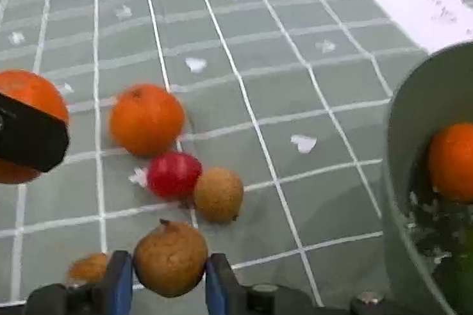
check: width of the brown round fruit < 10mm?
no
